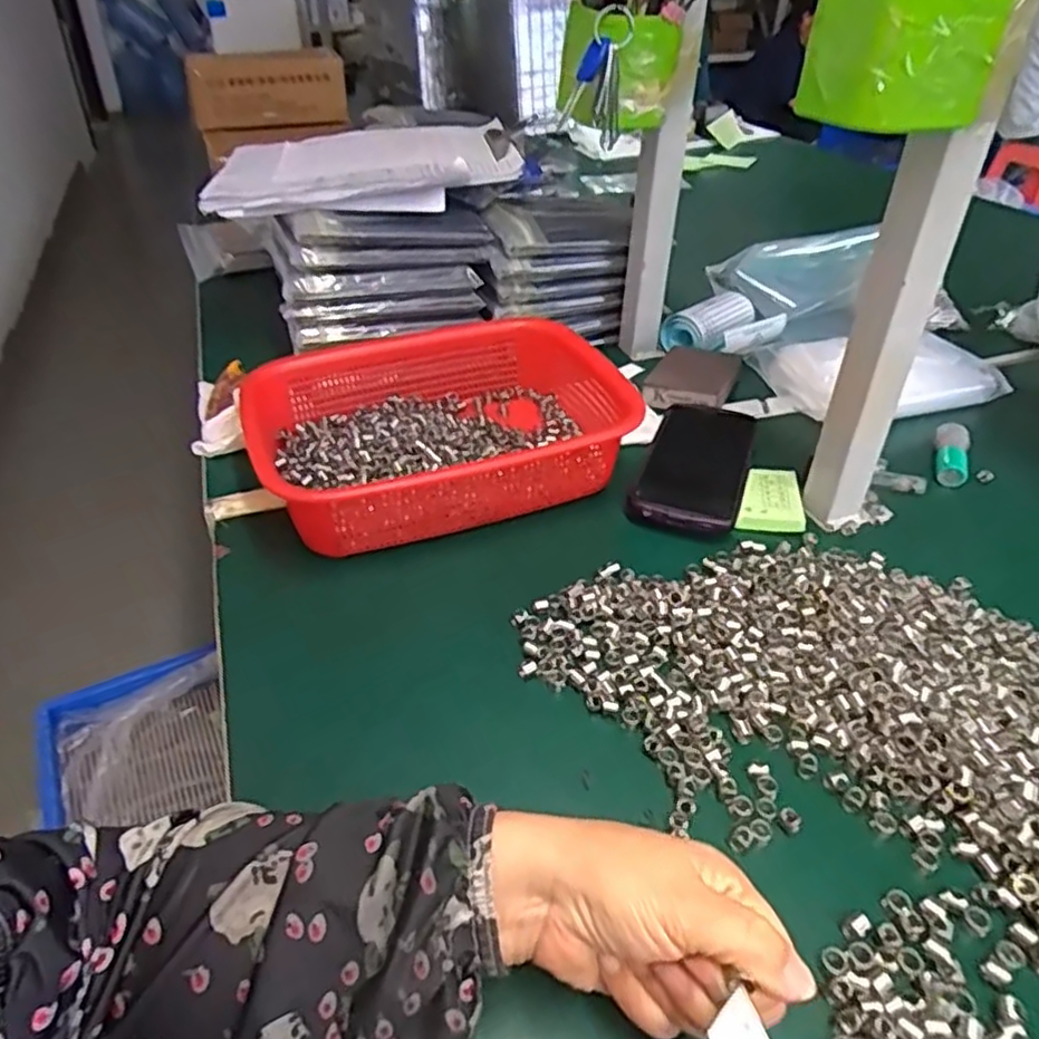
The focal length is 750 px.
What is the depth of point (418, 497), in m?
0.580
